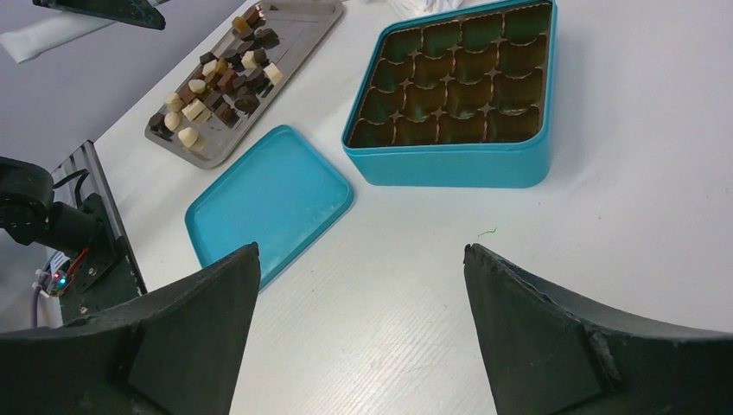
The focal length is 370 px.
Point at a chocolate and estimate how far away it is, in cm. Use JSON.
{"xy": [248, 103], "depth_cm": 55.9}
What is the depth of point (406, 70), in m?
0.406
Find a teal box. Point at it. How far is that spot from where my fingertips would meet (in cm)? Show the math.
Where the fingertips would meet: at (360, 250), depth ≈ 15.0 cm
Teal box: at (449, 124), depth ≈ 33.7 cm
Forward = object depth - fingertip depth = 33.7 - 15.0 = 18.7 cm
Right of the fingertips ≈ 7.8 cm
Down from the fingertips ≈ -9.2 cm
Distance = √(forward² + right² + down²) = √(18.7² + 7.8² + (-9.2)²) = 22.3 cm
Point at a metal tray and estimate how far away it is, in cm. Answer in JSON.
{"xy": [301, 21], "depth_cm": 64.3}
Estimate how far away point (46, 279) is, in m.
0.557
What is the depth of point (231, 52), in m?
0.661
